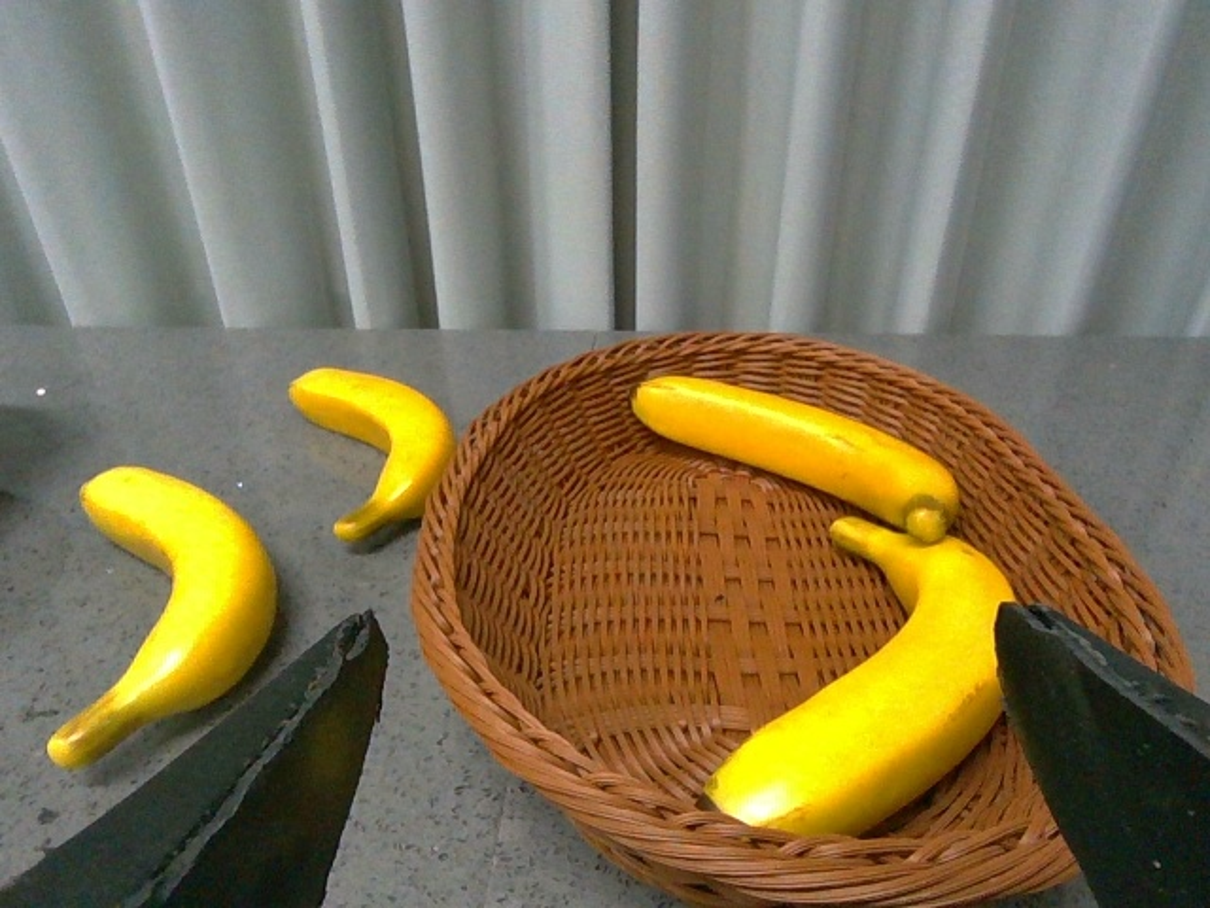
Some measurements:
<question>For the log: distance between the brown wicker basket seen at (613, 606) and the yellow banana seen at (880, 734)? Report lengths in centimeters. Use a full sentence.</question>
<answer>Taking depth into account, the brown wicker basket seen at (613, 606) and the yellow banana seen at (880, 734) are 13.0 cm apart.</answer>
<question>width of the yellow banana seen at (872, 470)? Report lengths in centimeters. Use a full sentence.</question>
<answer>Width-wise, the yellow banana seen at (872, 470) comes in at 3.8 cm.</answer>
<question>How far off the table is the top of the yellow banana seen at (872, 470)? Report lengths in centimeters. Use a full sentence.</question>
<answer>Measured up from the table, the highest point of the yellow banana seen at (872, 470) is at 5.6 cm.</answer>
